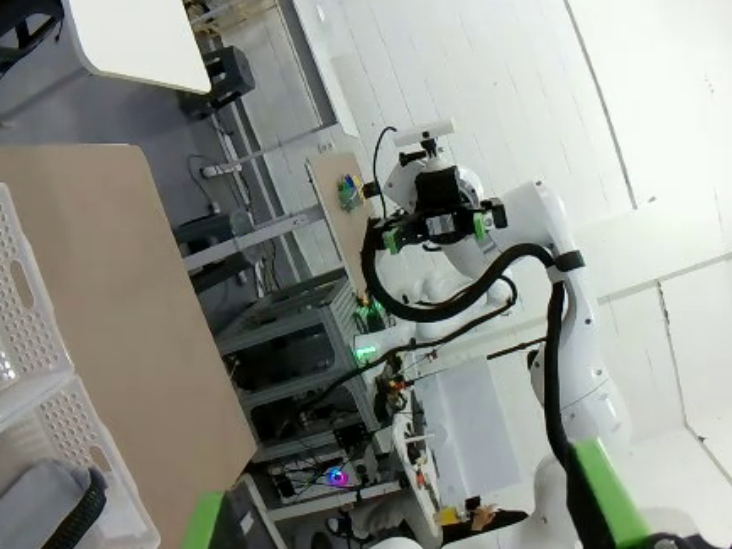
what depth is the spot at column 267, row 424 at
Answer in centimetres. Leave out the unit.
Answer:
304.0
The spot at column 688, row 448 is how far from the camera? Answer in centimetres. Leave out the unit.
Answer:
407.3
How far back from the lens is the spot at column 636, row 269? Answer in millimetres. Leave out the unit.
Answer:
4065
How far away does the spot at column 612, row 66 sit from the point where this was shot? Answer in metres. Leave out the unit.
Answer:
3.760
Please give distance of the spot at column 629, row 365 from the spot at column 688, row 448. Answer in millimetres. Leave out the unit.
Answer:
817
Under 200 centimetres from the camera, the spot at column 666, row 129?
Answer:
No
